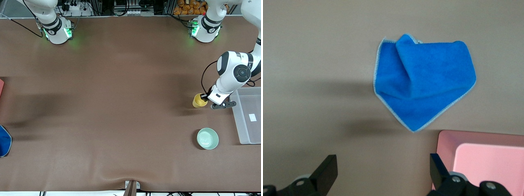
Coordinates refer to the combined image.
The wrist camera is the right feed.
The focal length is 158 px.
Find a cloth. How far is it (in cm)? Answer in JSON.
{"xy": [423, 87], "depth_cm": 29.1}
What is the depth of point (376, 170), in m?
0.342
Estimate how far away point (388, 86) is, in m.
0.315
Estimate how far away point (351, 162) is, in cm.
33.7
